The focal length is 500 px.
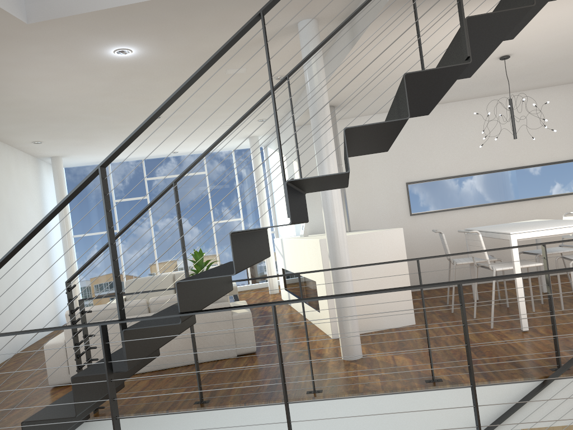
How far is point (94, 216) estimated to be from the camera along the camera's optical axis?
8124mm

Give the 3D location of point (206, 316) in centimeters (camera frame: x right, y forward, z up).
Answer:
(-64, 395, -70)

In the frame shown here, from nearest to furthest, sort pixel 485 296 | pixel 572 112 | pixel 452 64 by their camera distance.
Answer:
pixel 452 64, pixel 485 296, pixel 572 112

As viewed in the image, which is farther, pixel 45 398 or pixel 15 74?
pixel 15 74

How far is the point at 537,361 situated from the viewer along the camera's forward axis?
9.61 ft

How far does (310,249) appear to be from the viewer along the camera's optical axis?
4564mm

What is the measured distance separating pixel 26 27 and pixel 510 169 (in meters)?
5.13

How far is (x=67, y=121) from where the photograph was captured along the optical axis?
5275 mm

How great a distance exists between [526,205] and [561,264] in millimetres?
802

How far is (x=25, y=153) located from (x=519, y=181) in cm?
628

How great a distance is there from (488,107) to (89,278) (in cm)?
644

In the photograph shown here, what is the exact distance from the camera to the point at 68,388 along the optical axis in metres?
3.71

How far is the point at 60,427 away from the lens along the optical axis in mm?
2307

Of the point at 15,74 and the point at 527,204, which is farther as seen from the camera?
the point at 527,204

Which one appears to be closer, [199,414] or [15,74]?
[199,414]

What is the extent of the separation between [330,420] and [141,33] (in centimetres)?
274

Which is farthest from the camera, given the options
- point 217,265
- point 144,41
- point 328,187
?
point 217,265

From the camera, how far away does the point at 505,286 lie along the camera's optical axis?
4469 mm

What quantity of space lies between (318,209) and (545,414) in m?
3.82

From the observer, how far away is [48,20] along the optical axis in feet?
9.78

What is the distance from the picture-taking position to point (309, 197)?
617 cm

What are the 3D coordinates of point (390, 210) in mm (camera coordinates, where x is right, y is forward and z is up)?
(1266, 6049, 210)

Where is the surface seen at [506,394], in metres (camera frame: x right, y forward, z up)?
(1.20, 2.71, -0.91)
